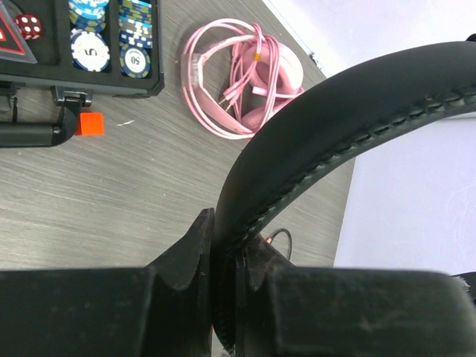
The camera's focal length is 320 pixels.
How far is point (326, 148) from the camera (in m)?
0.074
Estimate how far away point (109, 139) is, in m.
0.401
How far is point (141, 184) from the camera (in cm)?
43.8
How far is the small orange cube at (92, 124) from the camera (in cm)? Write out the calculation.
True span: about 2.6 cm
Endpoints: (79, 124), (103, 124)
Apparent span = 103 - 79 = 24 px
Distance = focal length * true span / apparent span = 320 * 2.6 / 24 = 34.7 cm
